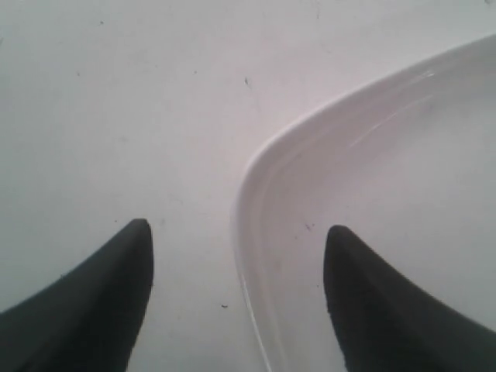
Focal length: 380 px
[INFO] vertical TCP jog to the large white plate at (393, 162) in wrist frame (millimeters; use signs: + is up): +7
[INFO] the large white plate left/right from fingers (millimeters; count left as positive): -76
[INFO] the large white plate depth value (millimeters): 197
